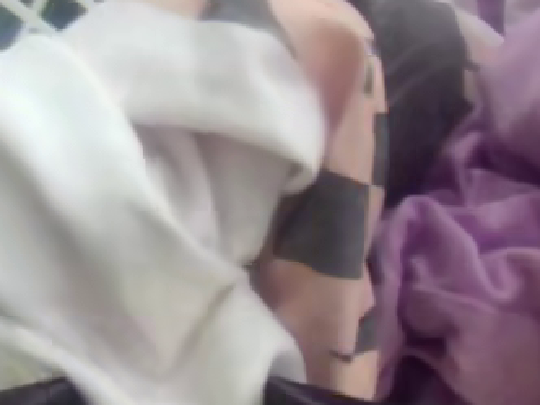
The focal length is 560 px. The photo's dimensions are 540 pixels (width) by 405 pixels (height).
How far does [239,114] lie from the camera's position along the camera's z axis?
0.099m

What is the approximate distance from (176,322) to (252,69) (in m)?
0.048

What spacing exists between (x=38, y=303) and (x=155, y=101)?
0.043m

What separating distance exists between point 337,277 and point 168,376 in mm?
37

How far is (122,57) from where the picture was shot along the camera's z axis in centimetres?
10.3

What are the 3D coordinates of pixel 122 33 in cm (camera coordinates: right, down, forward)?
(-2.8, -3.4, 10.5)

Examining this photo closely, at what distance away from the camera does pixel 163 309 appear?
0.097 meters

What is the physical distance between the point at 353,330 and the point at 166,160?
0.163ft

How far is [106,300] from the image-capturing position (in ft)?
0.312

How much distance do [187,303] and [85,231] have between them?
0.022 metres

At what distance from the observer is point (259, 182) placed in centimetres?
10.5

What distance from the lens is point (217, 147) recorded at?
10.4 cm

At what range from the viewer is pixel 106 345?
96 mm

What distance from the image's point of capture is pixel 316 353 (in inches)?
4.27

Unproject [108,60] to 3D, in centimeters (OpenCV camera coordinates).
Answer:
(-3.0, -2.8, 10.3)

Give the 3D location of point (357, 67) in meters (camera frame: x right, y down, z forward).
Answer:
(0.018, -0.026, 0.108)

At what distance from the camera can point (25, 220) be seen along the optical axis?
3.63 inches
